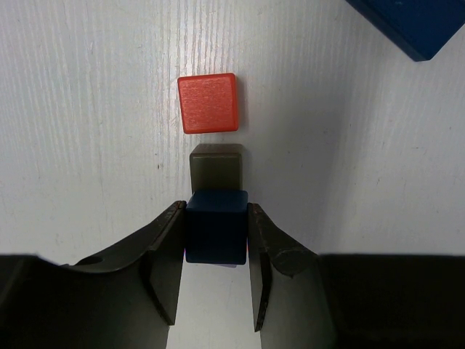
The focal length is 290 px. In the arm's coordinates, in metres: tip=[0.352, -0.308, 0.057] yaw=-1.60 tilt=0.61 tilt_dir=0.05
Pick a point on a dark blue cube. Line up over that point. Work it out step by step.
Dark blue cube: pixel (215, 212)
Where the gripper would land: (216, 209)
Error right in the image ≈ 0.002 m
Error up in the image ≈ 0.006 m
Image right, in the arm's axes = (cos(yaw), sin(yaw)) = (cos(-1.60), sin(-1.60)) = (-0.029, -1.000)
Image up, in the arm's axes = (-sin(yaw), cos(yaw)) = (1.000, -0.029)
Move = error right * image right + error up * image up = 0.002 * (-0.029, -1.000) + 0.006 * (1.000, -0.029) = (0.006, -0.002) m
Goal = tip + move = (0.352, -0.308) + (0.006, -0.002) = (0.358, -0.310) m
Distance to move = sqrt(0.006^2 + (-0.002)^2) = 0.006 m
Lined up to begin with (within 0.02 m)? 0.006 < 0.02, so yes
